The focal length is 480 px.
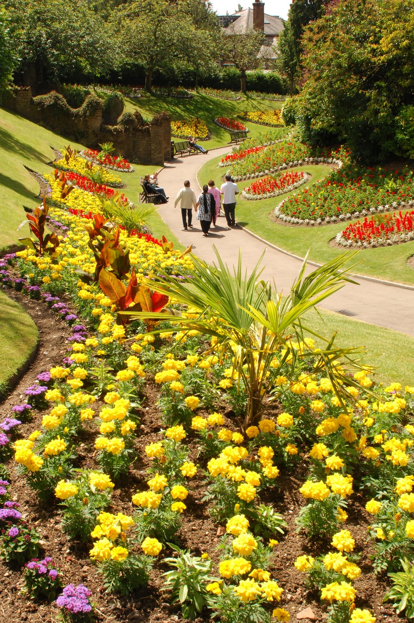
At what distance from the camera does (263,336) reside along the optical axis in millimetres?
3625

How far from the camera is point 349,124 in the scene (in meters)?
16.6

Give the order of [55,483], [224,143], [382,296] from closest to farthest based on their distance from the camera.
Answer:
[55,483] → [382,296] → [224,143]

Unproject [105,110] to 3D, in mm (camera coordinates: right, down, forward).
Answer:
(-5278, -10419, 24734)

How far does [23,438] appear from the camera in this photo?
3.88 m

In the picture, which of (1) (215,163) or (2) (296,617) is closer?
(2) (296,617)

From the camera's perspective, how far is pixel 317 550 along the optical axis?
9.71ft

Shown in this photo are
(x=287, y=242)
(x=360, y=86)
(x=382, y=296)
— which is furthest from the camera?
(x=360, y=86)

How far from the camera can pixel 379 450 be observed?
143 inches

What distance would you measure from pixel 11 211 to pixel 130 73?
1300 inches

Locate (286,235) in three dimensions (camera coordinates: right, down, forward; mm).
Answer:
(2342, -2249, 14125)

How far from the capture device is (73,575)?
2.80 m

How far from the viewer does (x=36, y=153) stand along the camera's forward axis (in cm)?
1772

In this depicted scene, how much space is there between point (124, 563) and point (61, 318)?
12.9ft

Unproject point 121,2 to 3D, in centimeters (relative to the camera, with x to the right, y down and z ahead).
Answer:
(-902, -3258, 5038)

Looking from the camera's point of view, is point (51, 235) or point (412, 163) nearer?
point (51, 235)

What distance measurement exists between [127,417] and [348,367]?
2603 mm

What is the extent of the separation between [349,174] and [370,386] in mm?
13572

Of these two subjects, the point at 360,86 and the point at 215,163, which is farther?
the point at 215,163

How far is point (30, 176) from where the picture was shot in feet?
47.4

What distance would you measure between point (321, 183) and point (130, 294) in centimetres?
1267

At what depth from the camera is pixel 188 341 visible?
5.07 m

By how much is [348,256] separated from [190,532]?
216cm
